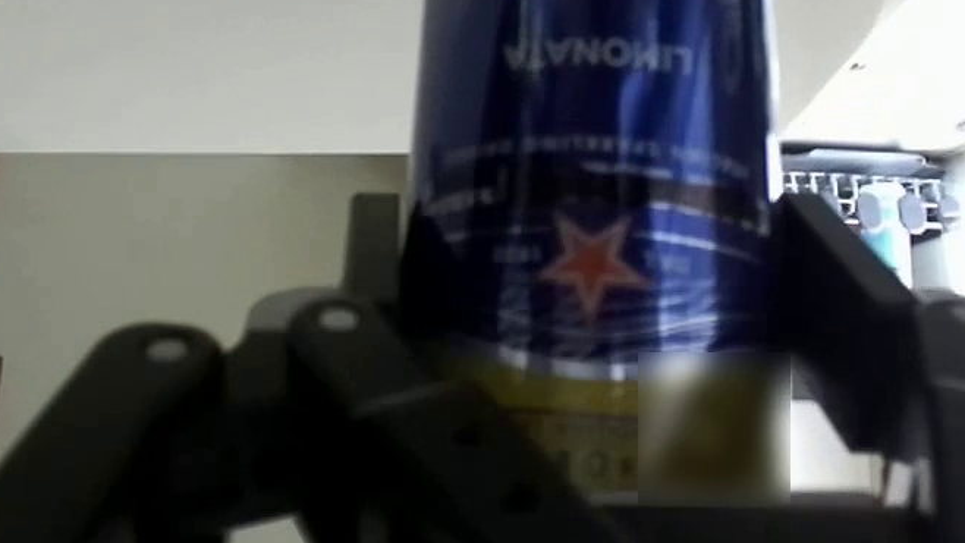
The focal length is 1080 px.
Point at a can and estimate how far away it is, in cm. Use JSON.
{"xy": [585, 285], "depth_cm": 12.8}
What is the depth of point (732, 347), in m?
0.130
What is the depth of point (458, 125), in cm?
14.1
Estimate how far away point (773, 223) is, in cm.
14.2
